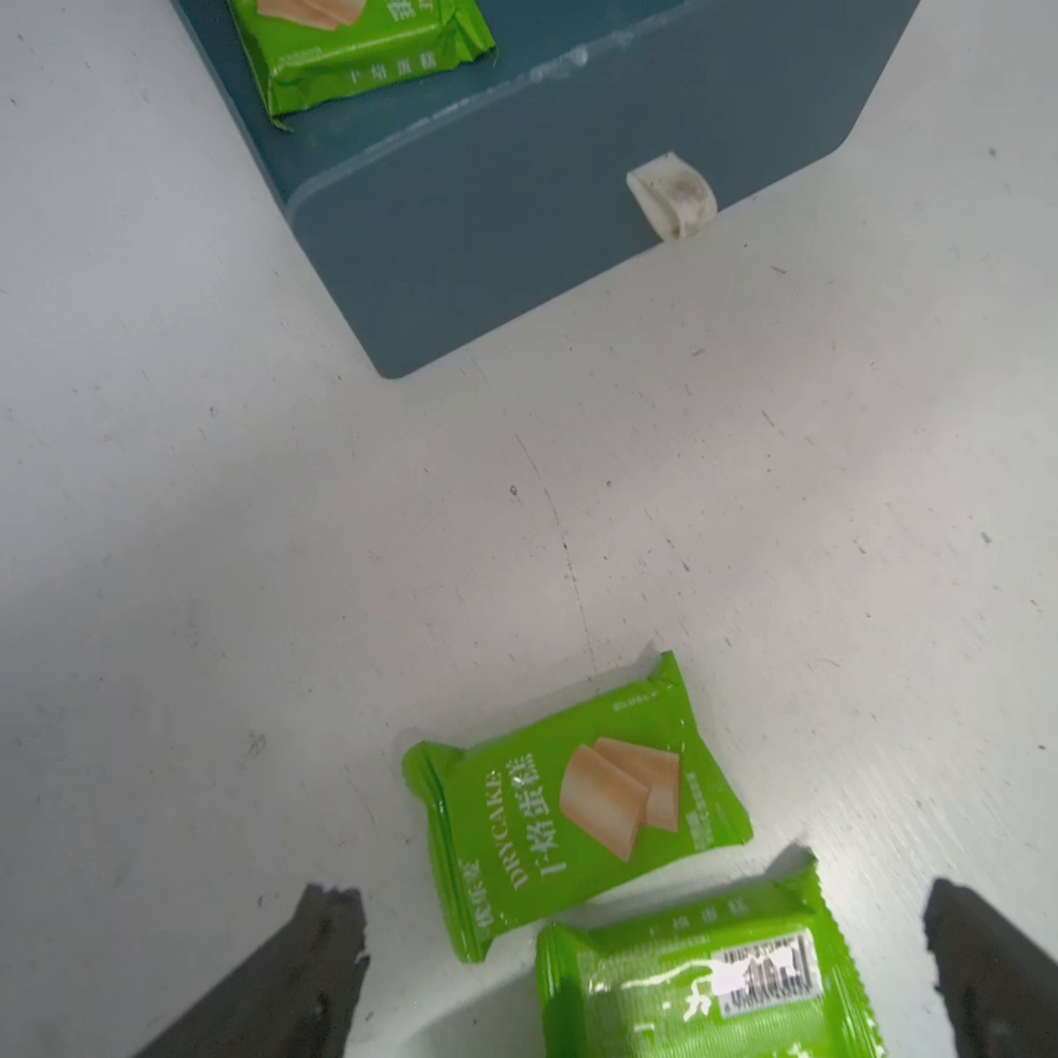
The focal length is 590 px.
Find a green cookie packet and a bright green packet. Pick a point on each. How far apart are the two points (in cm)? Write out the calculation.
Green cookie packet: pixel (561, 809), depth ~ 15.5 cm
Bright green packet: pixel (732, 975), depth ~ 15.0 cm
Gap in the image plane ~ 5.7 cm
Depth gap = 15.5 - 15.0 = 0.5 cm
Distance = sqrt(gap in the image plane**2 + depth gap**2) = sqrt(5.7**2 + 0.5**2) = 5.7 cm
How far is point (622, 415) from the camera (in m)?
0.194
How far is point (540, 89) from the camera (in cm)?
12.4
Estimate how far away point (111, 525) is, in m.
0.170
